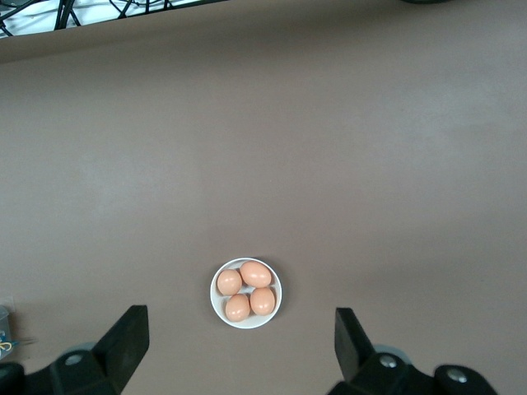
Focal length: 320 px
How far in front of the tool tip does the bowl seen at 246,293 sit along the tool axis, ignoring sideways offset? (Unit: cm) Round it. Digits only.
38

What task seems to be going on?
Possibly picking up or moving eggs

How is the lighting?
Soft and fairly even

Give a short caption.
Bowl of brown eggs between robot grippers

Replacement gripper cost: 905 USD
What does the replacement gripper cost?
905 USD

